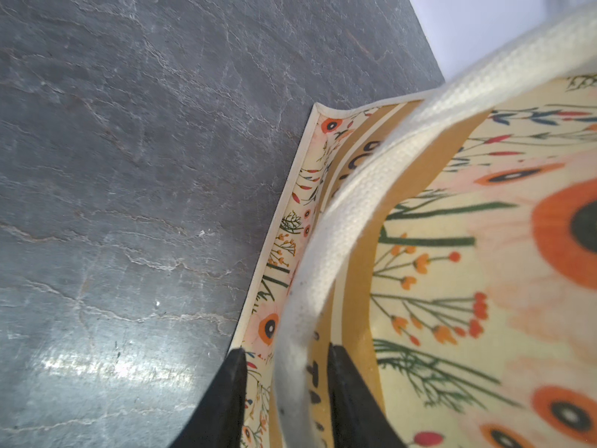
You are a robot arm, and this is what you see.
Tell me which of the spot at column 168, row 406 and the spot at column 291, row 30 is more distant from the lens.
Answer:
the spot at column 291, row 30
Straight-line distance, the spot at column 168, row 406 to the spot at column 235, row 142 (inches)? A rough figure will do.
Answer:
9 inches
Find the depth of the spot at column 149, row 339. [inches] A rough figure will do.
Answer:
8 inches
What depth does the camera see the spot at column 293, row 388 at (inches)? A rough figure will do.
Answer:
3 inches
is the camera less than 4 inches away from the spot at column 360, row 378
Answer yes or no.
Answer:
yes
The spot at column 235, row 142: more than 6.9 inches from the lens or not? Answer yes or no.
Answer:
yes
